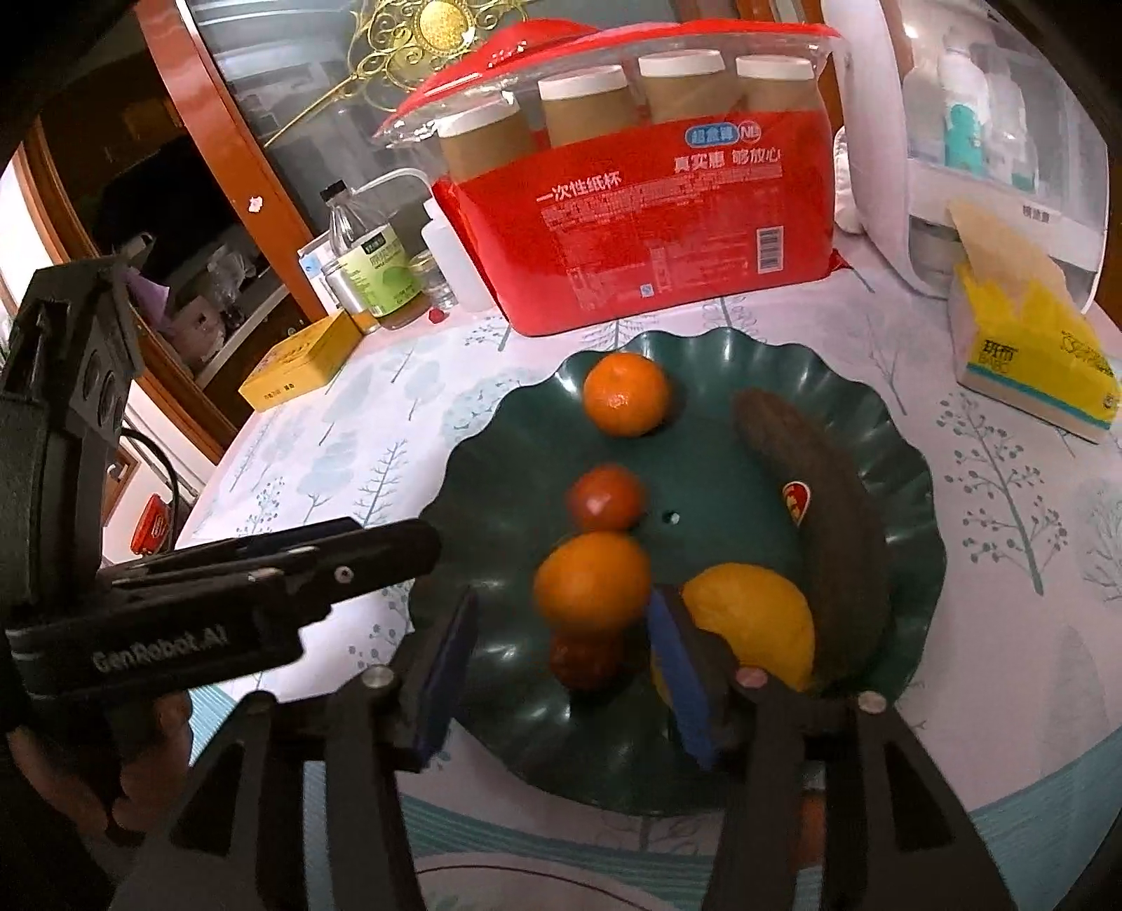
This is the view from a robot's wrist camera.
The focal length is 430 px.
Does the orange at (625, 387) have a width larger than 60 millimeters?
no
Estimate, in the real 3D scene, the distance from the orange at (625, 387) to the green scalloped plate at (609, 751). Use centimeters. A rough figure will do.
~16 centimeters
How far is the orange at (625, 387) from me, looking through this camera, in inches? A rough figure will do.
That's 8 inches.
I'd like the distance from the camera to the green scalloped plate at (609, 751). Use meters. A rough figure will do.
0.13 meters or so.
